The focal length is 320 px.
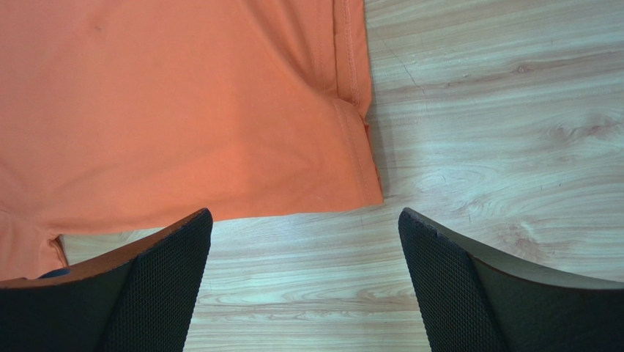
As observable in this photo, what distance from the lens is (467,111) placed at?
259 mm

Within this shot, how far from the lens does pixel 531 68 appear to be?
0.245 m

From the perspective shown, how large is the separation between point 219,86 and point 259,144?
0.070 meters

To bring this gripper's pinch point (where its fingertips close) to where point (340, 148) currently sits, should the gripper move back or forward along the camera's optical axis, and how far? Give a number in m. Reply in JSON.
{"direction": "forward", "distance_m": 0.123}

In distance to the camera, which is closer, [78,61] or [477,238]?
[477,238]

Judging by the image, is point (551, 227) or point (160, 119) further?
point (160, 119)

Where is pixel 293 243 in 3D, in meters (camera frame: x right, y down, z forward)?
(-0.015, 0.068, 0.309)

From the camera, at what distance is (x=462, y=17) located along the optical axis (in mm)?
252

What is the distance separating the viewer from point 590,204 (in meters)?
0.247

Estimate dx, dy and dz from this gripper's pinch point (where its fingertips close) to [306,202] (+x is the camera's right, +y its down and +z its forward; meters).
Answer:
(-0.001, 0.009, 0.146)

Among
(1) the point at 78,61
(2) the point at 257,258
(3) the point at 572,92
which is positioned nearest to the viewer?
(3) the point at 572,92

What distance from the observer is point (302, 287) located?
31.3 centimetres

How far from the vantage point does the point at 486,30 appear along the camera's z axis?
0.249 m

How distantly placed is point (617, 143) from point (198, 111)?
0.356 metres

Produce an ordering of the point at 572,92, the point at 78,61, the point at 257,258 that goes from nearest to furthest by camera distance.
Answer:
the point at 572,92 → the point at 257,258 → the point at 78,61

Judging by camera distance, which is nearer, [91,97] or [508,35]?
[508,35]

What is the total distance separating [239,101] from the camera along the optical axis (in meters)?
0.305

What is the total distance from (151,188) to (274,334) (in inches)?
7.96

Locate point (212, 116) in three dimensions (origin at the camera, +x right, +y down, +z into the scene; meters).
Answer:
(-0.096, -0.057, 0.313)

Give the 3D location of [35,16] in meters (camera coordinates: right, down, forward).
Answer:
(-0.304, -0.175, 0.349)

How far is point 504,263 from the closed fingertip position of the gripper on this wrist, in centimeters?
8.6

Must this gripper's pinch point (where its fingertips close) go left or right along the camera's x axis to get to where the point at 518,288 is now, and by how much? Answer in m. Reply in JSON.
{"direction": "right", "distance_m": 0.044}

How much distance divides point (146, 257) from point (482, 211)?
26.2 centimetres

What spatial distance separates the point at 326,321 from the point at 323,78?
0.765ft

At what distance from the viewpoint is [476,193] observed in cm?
26.5

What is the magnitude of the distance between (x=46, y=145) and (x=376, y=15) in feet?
1.289

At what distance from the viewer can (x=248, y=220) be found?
31.8 centimetres
